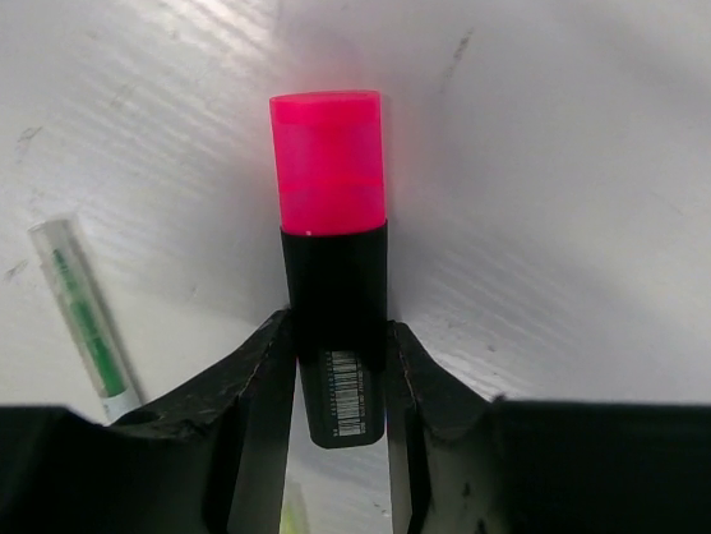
Where along the depth axis is the point at [391, 373], counting from the camera? Report lengths in meters. A rough figure will do. The camera is 0.13 meters from the point at [391, 373].
Which sits in front relative to the camera, the point at [335, 139] or the point at [215, 211]? It's the point at [335, 139].
how far away is the point at [105, 5] from the camera in this shot
Report lengths in meters. A rough figure will do. Maybe 0.12 meters.
How far off is the point at [328, 524] from whoever took this picture? Report lengths in meters. A rough figure will do. Looks like 0.18 meters.
Estimate the distance from the camera to the point at [109, 343]. Report lengths in meters. A rough figure will do. 0.15 meters.
Depth reading at the point at [259, 198]? Report lengths in meters. A rough figure will do. Roughly 0.14 meters.
How far is the point at [328, 524] away from the point at [391, 373]? Report lengths in meters. A rough figure will do. I get 0.09 meters.
distance from the point at [105, 5] to the point at [259, 198]? Report lengths in meters. A rough figure will do. My estimate is 0.06 meters.
